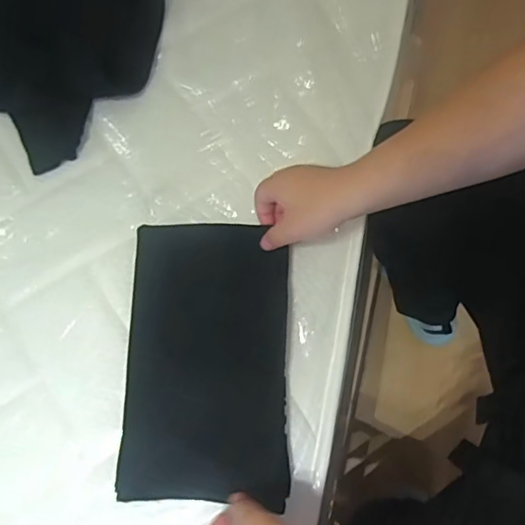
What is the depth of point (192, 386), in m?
0.533
